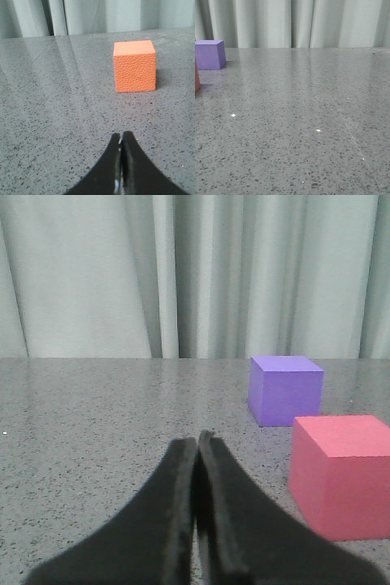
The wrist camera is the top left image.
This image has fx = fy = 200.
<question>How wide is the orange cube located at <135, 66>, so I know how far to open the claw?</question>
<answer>5.9 centimetres</answer>
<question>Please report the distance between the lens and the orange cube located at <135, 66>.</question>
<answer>28.0 centimetres</answer>
